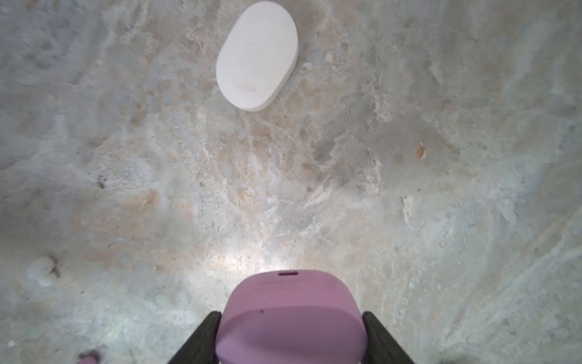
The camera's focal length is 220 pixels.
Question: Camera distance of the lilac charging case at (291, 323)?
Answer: 0.073 meters.

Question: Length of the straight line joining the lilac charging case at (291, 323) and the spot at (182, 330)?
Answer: roughly 0.193 meters

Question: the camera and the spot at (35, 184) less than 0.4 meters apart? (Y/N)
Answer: Y

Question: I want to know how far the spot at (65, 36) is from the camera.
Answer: That's 0.165 meters.

